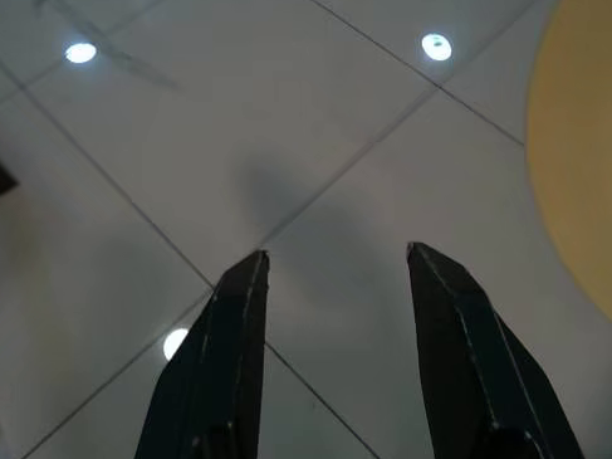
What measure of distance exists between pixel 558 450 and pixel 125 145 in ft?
3.016

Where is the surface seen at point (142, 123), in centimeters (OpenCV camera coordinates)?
(-29.5, -19.1, 91.7)

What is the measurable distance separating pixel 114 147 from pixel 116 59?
0.211m

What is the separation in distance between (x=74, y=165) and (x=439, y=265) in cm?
90.0

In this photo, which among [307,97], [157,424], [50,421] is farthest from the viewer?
[307,97]

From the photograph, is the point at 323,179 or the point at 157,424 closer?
the point at 157,424

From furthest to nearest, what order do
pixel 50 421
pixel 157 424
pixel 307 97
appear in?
pixel 307 97
pixel 50 421
pixel 157 424

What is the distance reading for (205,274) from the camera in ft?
2.640

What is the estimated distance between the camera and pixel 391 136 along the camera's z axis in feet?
2.957

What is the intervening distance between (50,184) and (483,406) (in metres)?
0.923

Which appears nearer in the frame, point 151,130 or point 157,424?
point 157,424

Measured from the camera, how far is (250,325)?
0.086 meters

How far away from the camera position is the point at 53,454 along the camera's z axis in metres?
0.681

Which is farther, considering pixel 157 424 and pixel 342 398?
pixel 342 398

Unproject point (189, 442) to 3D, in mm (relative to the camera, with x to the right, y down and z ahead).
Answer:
(-15, 26, 65)

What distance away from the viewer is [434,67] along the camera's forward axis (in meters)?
0.974

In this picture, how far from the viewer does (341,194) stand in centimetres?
86.6

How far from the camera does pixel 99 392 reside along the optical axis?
73.2 cm

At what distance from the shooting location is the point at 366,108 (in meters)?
0.932

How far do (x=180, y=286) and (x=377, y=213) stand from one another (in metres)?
0.337

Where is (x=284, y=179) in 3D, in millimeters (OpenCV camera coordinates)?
(-36, -86, 873)

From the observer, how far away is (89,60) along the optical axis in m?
0.979

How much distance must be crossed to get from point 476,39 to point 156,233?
72.3 cm
